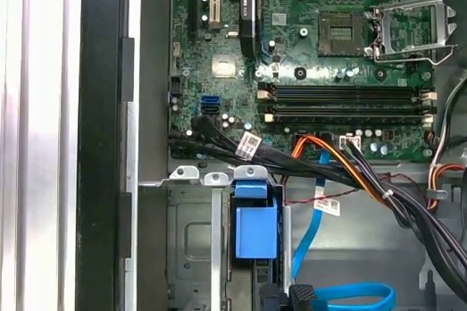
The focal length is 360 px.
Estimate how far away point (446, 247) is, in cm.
24.2
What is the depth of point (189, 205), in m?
0.337
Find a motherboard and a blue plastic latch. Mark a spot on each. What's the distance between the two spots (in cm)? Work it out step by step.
Motherboard: at (275, 23), depth ≈ 33.1 cm
Blue plastic latch: at (257, 222), depth ≈ 18.3 cm
Offset in the image plane ≈ 16.2 cm
Depth offset = 33.1 - 18.3 = 14.8 cm
Total distance = √(offset in the image plane² + depth offset²) = √(16.2² + 14.8²) = 21.9 cm
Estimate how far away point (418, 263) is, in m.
0.340
